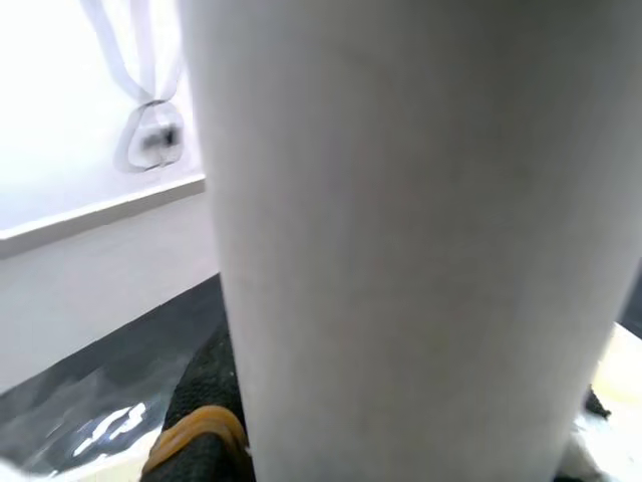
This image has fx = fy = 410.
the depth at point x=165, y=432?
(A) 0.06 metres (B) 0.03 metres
(A)
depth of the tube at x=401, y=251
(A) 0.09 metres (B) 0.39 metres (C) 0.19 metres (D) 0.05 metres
(D)
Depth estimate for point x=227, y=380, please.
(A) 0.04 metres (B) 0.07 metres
(B)
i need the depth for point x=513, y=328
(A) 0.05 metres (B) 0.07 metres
(A)
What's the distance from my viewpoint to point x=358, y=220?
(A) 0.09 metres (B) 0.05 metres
(B)
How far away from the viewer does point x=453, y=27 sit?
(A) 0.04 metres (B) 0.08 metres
(A)
